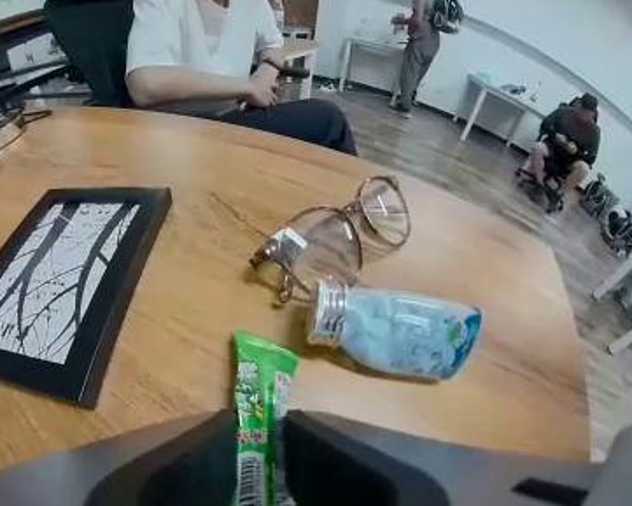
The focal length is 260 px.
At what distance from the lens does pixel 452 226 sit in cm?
24.2

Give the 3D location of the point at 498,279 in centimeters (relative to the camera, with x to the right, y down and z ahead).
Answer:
(15.1, 1.8, 20.7)

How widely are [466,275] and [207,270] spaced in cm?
18.8

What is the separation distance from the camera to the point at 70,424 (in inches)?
2.76

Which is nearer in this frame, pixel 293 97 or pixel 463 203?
pixel 463 203

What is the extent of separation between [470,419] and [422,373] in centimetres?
4.2

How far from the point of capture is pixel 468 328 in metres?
0.118

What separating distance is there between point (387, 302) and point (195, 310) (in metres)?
0.098

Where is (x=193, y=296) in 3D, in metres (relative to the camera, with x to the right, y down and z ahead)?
(-0.067, 0.024, 0.134)

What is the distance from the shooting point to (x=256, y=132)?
11.73 inches

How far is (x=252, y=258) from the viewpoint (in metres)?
0.150

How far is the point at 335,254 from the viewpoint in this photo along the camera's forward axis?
17.4cm

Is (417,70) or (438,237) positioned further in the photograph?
(417,70)

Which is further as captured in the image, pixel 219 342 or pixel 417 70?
pixel 417 70

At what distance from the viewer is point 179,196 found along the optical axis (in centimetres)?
19.0

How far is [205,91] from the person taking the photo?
0.479 meters

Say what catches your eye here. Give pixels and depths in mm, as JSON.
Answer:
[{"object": "green packet", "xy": [261, 386], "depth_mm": 104}]

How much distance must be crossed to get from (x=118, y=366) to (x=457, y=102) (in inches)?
179.00
